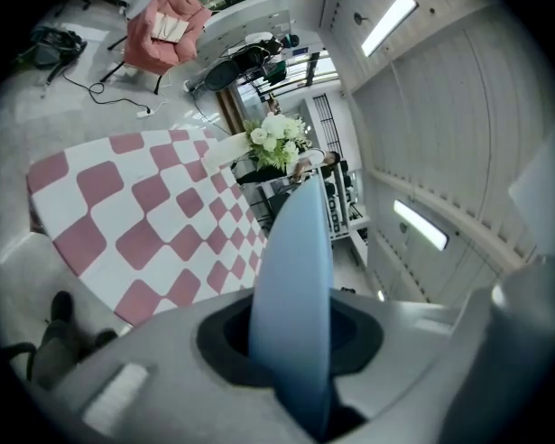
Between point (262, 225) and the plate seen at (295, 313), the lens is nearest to the plate seen at (295, 313).
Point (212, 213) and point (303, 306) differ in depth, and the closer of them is point (303, 306).
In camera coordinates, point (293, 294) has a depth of 7.1 cm.
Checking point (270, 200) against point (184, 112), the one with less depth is point (184, 112).
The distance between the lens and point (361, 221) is 358.6 cm.
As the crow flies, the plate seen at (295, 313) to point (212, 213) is 43.3 cm.
